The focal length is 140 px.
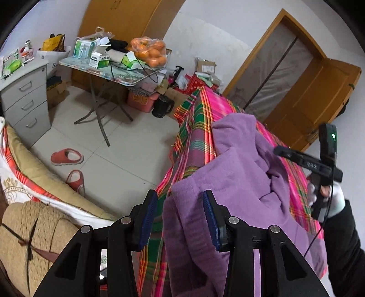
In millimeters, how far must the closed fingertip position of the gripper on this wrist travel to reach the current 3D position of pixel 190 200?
11

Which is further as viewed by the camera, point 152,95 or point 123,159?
point 152,95

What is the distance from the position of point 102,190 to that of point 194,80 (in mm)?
1296

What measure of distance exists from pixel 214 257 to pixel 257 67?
2.08 m

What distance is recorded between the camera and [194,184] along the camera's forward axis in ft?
0.45

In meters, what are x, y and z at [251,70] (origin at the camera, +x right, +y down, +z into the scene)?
(0.934, -1.156, 1.464)

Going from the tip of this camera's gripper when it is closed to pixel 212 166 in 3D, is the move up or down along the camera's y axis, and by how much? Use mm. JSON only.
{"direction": "up", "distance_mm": 24}

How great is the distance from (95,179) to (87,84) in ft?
3.73

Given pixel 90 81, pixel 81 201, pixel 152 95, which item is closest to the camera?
pixel 81 201

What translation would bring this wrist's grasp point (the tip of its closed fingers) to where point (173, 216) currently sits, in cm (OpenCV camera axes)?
(-0.9, 2.6, 0.6)

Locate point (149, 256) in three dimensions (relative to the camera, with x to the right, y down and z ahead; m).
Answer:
(-0.047, 0.144, 0.163)

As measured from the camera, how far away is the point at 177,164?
29.5 centimetres

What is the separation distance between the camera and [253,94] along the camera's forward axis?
1.69 m

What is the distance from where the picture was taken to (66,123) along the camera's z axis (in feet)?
2.90

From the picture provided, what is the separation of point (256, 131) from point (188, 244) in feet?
0.94

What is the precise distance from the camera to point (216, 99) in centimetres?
50.1

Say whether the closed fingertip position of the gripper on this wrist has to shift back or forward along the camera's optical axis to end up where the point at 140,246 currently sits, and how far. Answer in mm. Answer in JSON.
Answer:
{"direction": "back", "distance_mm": 70}

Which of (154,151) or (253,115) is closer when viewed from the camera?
(253,115)

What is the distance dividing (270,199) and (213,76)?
4.799 ft

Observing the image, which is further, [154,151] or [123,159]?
[154,151]

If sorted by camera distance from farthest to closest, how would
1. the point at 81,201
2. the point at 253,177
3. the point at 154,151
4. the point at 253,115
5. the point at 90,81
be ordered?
the point at 154,151 → the point at 90,81 → the point at 81,201 → the point at 253,115 → the point at 253,177

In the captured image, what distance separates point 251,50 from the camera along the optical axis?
111.1cm

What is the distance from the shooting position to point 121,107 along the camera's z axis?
1225mm

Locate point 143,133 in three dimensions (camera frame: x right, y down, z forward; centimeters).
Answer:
(-34.4, -21.3, 123.4)

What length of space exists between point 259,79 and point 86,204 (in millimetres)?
2175

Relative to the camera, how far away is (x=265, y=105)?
1.74 metres

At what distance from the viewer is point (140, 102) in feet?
4.42
